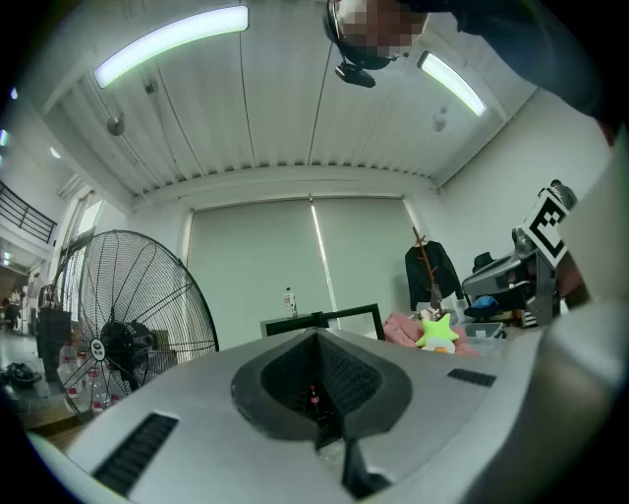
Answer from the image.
Q: If you measured straight from the spot at (417, 332) to the spot at (220, 153) with a ruler, what would you get?
A: ~3.10 meters
Q: For this image, is the spot at (417, 332) less than 2 meters away from the camera? (yes/no)
A: Yes.
Q: Please report the distance between the lens and the spot at (220, 153).
A: 1.52 meters.
Q: how far away is the spot at (443, 194) from the camera in this shot
A: Roughly 2.78 meters from the viewpoint.
Q: Estimate how far the spot at (443, 194) lies from the spot at (223, 185) in the physical scene.
A: roughly 4.57 meters
Q: Estimate the distance between the camera and the spot at (281, 133).
A: Looks like 1.50 meters.
Q: Can you tell how far the spot at (431, 210) is from the camera?
A: Maybe 2.59 meters.
Q: How far does the camera sit from the spot at (216, 174)?
A: About 1.79 meters.
